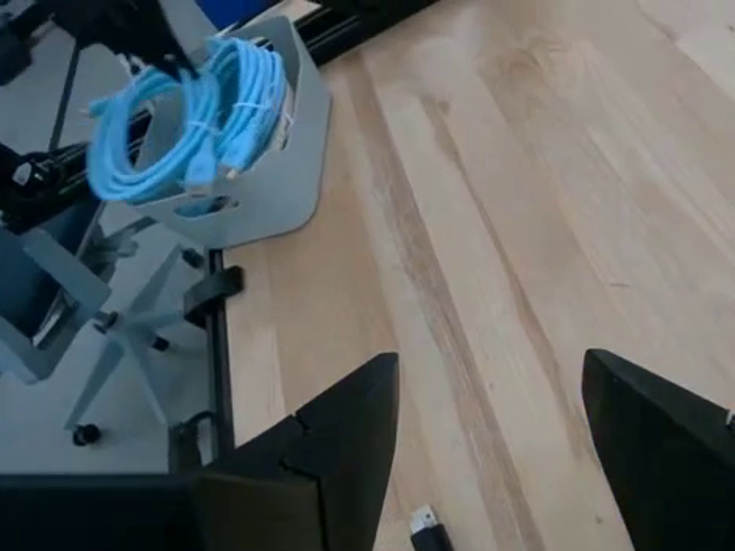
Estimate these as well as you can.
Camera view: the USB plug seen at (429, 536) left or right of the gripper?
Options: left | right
left

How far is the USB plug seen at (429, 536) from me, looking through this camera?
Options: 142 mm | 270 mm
270 mm

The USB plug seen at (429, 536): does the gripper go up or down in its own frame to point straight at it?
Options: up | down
down

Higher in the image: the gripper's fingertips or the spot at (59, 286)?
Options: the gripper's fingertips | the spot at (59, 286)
the spot at (59, 286)

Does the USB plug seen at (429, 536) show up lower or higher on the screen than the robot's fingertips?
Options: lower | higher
lower

